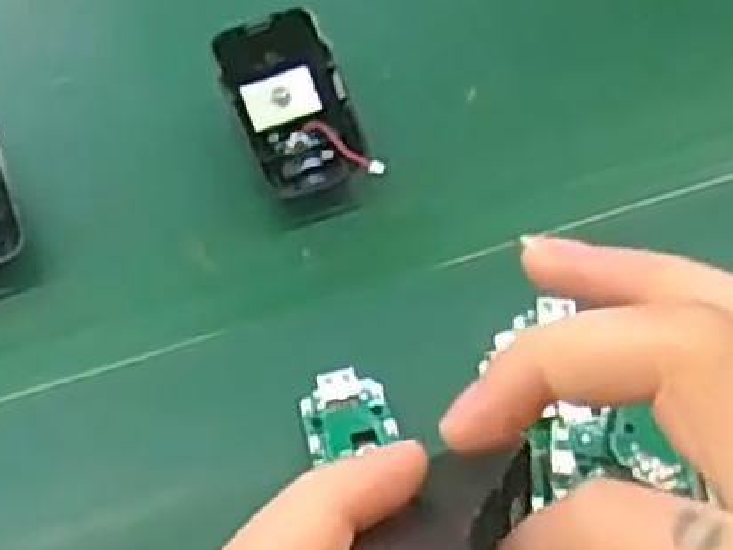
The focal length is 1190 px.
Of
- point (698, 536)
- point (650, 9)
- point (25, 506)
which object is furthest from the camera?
point (650, 9)

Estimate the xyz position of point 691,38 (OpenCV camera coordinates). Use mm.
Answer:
(135, -99, 505)

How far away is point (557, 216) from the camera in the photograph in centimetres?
46.1

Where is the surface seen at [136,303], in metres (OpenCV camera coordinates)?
(-0.087, 0.011, 0.444)

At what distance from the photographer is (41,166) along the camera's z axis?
470mm

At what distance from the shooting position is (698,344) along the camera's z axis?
0.685 feet

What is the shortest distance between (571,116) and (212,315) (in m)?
0.168

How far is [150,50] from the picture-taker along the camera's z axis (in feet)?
1.616

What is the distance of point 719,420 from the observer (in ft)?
0.676

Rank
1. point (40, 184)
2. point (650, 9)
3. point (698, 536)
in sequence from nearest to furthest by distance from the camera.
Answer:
point (698, 536) → point (40, 184) → point (650, 9)

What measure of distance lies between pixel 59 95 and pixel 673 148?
0.815ft

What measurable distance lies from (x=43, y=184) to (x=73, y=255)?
3.5 cm

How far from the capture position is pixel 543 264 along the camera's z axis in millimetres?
241

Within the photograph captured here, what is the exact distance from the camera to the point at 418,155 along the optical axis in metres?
0.473

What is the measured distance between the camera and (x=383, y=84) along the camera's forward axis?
0.492 meters

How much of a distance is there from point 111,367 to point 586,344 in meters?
0.251

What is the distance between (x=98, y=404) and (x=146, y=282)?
52 mm

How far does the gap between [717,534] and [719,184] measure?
0.936ft

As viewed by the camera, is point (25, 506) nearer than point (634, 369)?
No

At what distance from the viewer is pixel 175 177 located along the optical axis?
46.7 cm

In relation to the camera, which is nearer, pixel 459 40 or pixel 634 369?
pixel 634 369

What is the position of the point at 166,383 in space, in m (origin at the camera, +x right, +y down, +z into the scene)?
(-0.072, 0.039, 0.427)
